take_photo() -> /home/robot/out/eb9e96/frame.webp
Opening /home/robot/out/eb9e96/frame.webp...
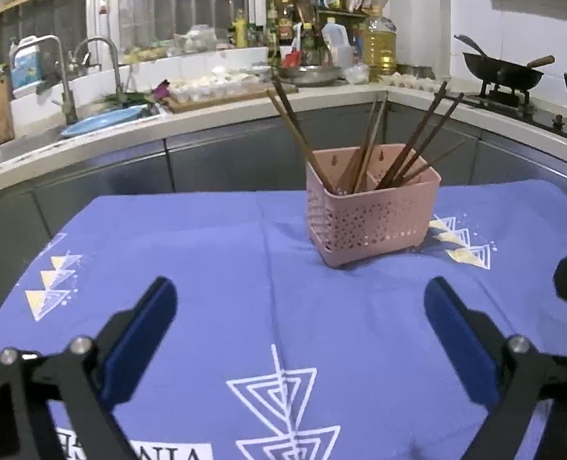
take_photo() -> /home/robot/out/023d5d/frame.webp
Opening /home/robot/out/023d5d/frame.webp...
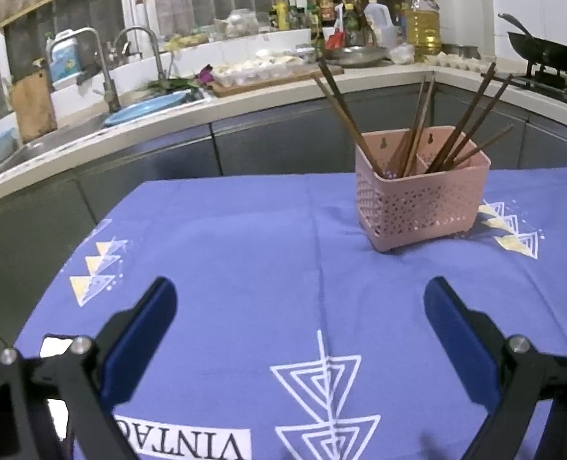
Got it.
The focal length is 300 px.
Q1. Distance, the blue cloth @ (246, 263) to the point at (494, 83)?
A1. Approx. 83.8 centimetres.

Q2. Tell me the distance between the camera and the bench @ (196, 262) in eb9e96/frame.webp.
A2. Approx. 38.7 centimetres.

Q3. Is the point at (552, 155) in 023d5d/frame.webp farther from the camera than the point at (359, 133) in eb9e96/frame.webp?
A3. No.

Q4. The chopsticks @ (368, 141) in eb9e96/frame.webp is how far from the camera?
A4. Approx. 38.1 centimetres.

